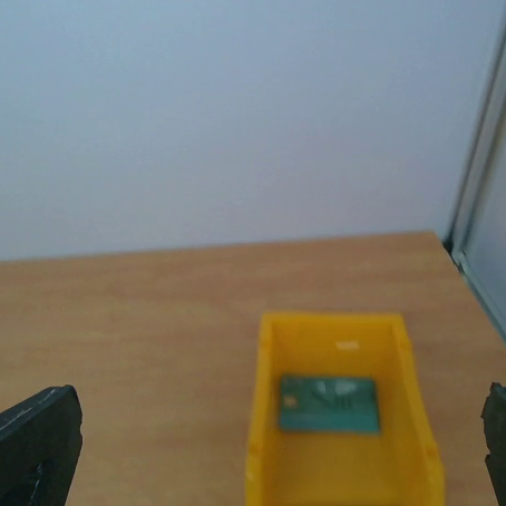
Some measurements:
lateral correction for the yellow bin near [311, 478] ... right
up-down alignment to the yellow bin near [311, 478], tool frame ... down 23 cm
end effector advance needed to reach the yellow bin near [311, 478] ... 16 cm
